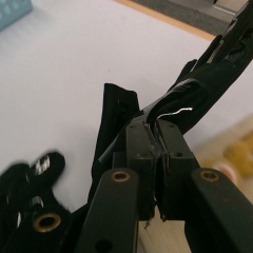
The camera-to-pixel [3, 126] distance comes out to 9.9 inches.
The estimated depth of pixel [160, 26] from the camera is 13.5 inches.
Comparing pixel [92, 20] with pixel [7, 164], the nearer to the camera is pixel [7, 164].
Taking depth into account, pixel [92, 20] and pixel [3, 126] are 8.0 inches apart.
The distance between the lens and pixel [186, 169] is 3.0 inches.
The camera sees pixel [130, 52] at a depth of 12.4 inches.
